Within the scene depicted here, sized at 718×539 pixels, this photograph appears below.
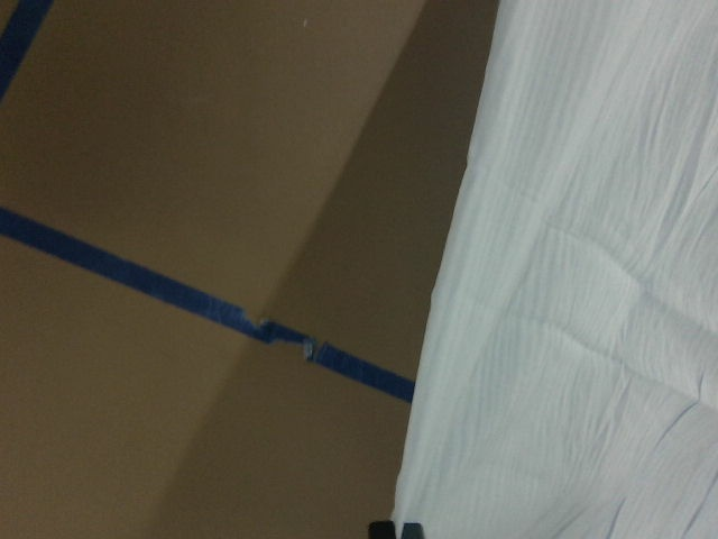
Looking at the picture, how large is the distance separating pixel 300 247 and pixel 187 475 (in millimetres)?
110

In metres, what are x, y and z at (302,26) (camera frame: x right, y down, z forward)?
(-0.024, -0.103, 0.219)

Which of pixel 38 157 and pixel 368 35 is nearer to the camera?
pixel 38 157

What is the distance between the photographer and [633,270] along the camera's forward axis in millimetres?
256

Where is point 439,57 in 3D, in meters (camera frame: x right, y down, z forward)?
(0.036, -0.096, 0.233)

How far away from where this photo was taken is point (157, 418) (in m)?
0.22

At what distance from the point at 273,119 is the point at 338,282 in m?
0.07

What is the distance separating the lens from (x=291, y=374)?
9.13 inches

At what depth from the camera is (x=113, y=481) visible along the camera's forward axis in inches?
8.62

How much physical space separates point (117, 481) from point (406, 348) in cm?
13.6

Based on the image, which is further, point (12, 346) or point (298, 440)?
point (298, 440)

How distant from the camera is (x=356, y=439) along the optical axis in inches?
9.50

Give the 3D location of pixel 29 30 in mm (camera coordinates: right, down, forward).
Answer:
(-125, -92, 197)

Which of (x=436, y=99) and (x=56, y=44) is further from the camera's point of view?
(x=436, y=99)

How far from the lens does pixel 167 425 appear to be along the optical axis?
0.22 meters

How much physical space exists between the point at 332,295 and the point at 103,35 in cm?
13.8

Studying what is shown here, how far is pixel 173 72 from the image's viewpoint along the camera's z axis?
0.686 ft

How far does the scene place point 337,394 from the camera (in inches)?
9.35

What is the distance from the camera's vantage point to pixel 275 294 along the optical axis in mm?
225

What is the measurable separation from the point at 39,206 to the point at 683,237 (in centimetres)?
29.2

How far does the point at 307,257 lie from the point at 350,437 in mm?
86
